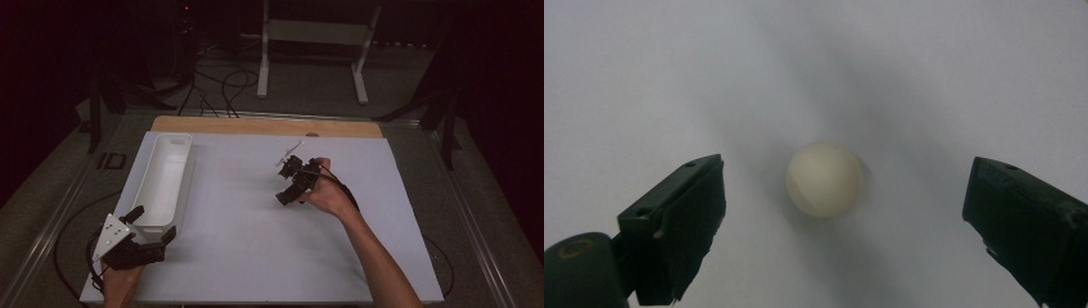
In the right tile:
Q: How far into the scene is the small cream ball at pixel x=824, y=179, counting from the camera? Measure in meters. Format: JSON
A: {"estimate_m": 0.132}
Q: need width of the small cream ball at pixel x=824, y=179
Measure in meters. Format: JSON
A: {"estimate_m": 0.039}
